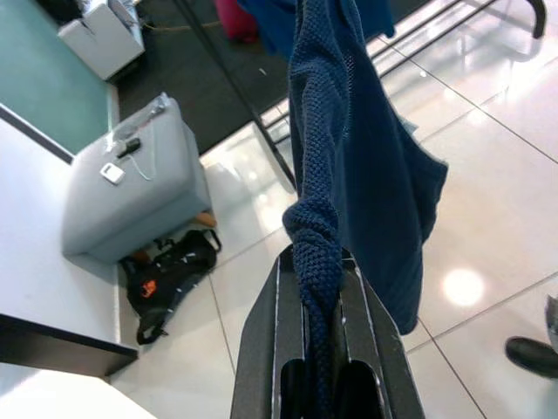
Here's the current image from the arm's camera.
(1) Could you estimate how far the surface at (338, 102) is from the camera?
A. 156 mm
B. 107 mm
C. 334 mm
D. 228 mm
Solution: B.
(2) So which is further, the surface at (300, 285) or the surface at (255, 251)?
A. the surface at (255, 251)
B. the surface at (300, 285)
Solution: A.
(3) depth from camera for the surface at (135, 364)
A. 3311 mm
B. 1989 mm
C. 718 mm
D. 1195 mm
Solution: D.
(4) Give me the depth of the surface at (278, 353).
A. 43 mm
B. 93 mm
C. 63 mm
D. 29 mm
Solution: C.
(5) From where this photo was taken, how far away is the surface at (141, 133)?
A. 2734 mm
B. 1270 mm
Solution: B.
(6) Estimate the camera's range to the surface at (335, 333).
A. 147 mm
B. 308 mm
C. 71 mm
Solution: C.
